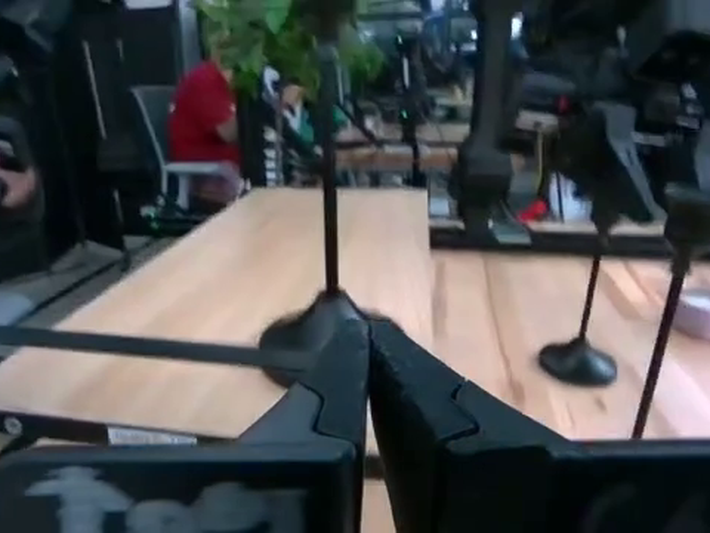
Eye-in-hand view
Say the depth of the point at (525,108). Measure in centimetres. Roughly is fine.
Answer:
approximately 33 cm
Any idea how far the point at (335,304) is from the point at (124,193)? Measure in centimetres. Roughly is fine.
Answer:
approximately 75 cm
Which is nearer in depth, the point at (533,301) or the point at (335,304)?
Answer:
the point at (335,304)
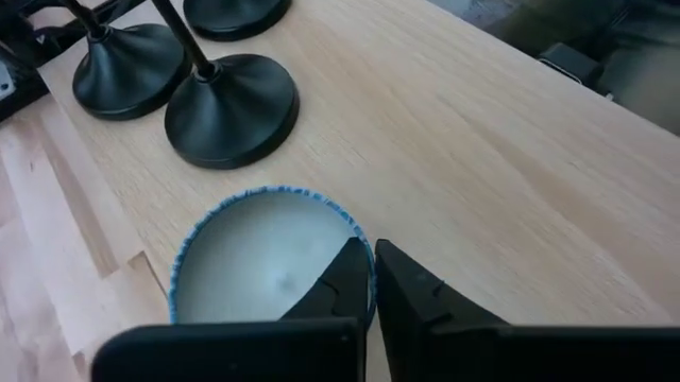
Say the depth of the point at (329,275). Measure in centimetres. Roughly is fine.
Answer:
approximately 8 cm
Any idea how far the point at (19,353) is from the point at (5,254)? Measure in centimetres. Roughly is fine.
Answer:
approximately 11 cm
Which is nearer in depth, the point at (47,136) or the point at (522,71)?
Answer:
the point at (522,71)
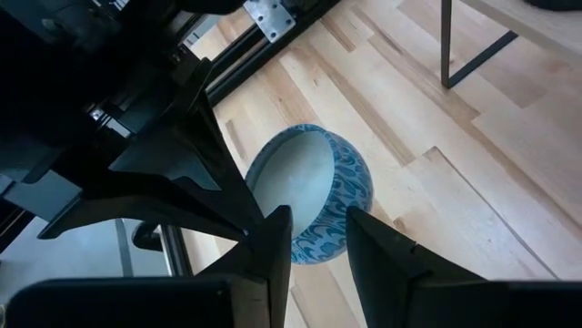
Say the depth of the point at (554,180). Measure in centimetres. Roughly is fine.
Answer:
approximately 27 cm
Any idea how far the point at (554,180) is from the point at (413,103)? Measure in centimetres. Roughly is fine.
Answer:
approximately 16 cm
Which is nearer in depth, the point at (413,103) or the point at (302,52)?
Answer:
the point at (413,103)
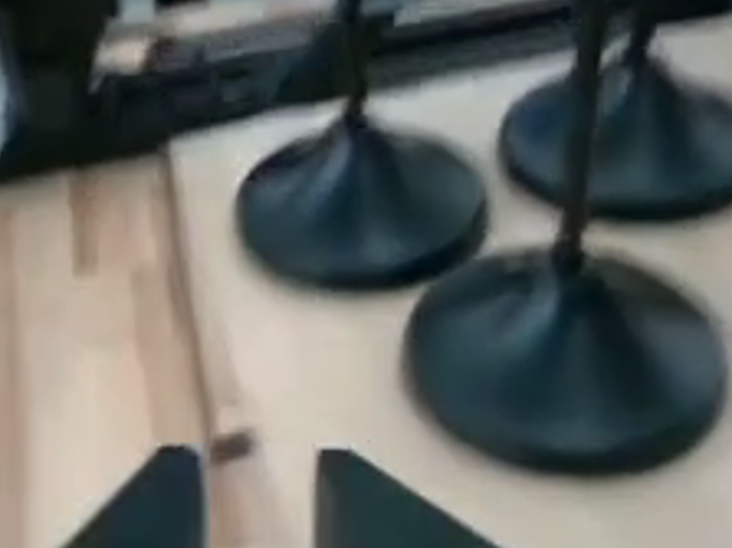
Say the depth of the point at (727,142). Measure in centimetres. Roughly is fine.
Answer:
approximately 31 cm
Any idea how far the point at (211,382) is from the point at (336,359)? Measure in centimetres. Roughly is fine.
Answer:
approximately 21 cm
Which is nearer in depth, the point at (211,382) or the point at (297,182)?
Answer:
the point at (297,182)
